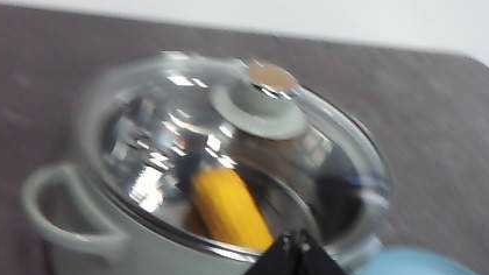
(1) Exercise: find the lateral displacement from the fingertips to the steamer seen at (188,210). No need to be exact.
Solution: Left: 9 centimetres
(2) Measure how far the yellow-orange corn seen at (232,207) is from the gripper's fingertips. No need to be exact.
Solution: 29 centimetres
(3) How far is the steamer seen at (188,210) beyond where the jaws currently end, along the gripper axis? No need to be exact.
Solution: 28 centimetres
